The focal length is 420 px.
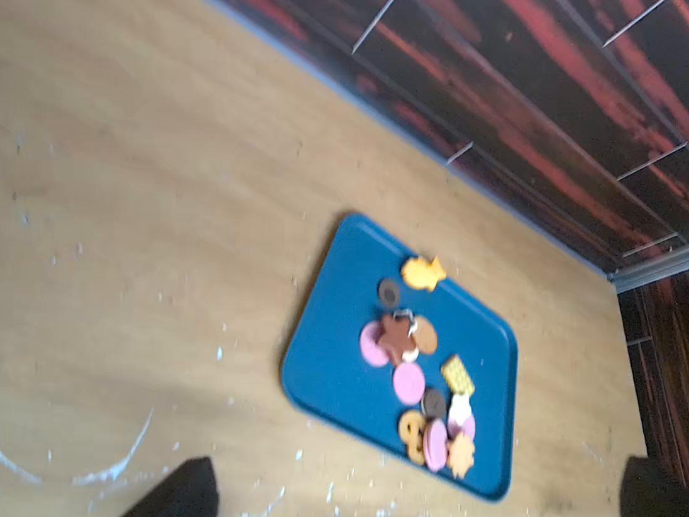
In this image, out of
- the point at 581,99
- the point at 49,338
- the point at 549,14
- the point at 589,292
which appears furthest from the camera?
the point at 589,292

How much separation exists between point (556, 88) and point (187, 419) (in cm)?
55.0

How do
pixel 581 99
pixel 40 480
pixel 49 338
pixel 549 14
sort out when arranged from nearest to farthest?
pixel 40 480 < pixel 49 338 < pixel 549 14 < pixel 581 99

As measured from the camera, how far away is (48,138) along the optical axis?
37.4 centimetres

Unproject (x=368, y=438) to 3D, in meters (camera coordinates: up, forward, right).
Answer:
(-0.163, 0.421, 0.026)

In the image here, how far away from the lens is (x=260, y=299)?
1.369 ft

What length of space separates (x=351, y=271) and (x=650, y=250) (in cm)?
68.0

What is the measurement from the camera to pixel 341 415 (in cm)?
41.5

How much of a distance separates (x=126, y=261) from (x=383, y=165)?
1.070ft

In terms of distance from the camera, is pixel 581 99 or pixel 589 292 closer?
pixel 581 99

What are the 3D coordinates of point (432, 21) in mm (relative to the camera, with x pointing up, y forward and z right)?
(268, 490, 108)

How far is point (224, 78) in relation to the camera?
0.483 metres

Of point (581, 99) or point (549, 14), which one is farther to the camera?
point (581, 99)

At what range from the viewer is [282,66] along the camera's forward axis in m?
0.535

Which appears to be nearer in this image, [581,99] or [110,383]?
[110,383]

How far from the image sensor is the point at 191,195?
418 mm

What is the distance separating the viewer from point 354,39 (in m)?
0.530

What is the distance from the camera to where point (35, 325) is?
32.9cm

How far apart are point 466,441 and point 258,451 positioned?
0.228 meters

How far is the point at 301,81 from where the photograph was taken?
54.2cm

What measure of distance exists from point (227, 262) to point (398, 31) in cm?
33.2

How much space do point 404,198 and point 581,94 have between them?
277 millimetres

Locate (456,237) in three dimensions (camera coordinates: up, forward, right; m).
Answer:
(0.029, 0.604, 0.168)
